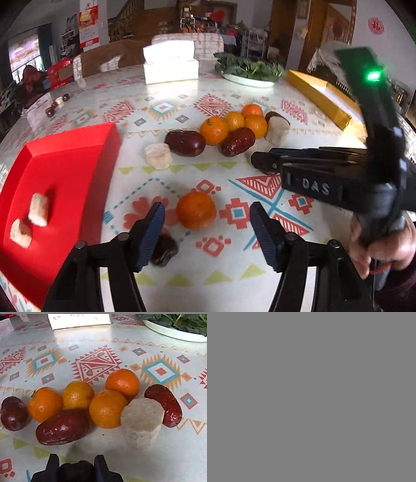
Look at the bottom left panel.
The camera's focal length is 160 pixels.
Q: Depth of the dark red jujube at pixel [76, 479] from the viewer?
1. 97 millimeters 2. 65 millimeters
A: 1
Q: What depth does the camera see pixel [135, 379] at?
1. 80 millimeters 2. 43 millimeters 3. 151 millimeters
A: 3
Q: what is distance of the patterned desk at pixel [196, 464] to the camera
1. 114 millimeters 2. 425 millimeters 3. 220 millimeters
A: 1
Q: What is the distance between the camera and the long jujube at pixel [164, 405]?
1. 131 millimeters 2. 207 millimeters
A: 1
